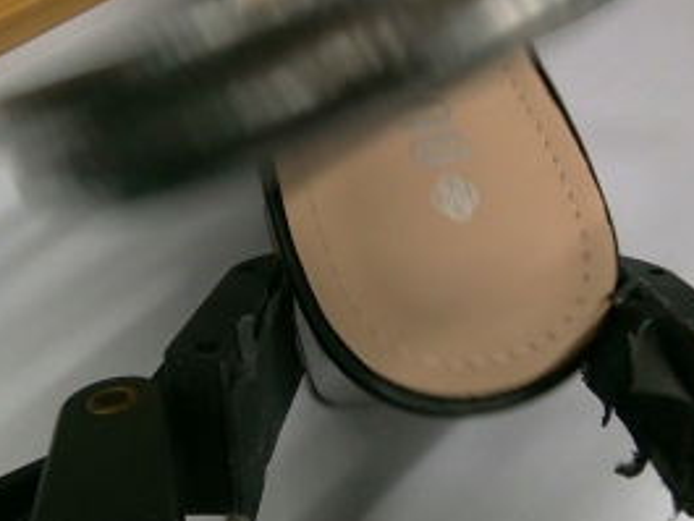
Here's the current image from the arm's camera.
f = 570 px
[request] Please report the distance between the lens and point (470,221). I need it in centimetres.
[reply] 8.9 cm.
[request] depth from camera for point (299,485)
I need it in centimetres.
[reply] 12.3 cm.
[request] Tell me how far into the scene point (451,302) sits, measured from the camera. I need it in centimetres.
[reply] 8.5 cm.
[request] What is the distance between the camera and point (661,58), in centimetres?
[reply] 16.2 cm.
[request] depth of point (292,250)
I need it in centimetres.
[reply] 8.7 cm.
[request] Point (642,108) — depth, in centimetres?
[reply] 15.6 cm.
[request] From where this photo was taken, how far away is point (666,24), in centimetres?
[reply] 16.5 cm.
